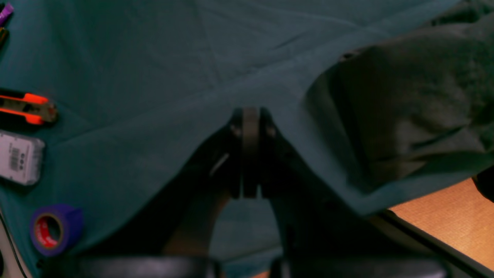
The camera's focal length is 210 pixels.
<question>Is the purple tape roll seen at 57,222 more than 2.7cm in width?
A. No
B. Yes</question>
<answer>B</answer>
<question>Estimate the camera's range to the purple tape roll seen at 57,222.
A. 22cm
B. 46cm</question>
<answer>A</answer>
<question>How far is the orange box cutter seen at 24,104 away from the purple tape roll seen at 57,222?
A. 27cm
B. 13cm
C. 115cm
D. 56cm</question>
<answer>B</answer>
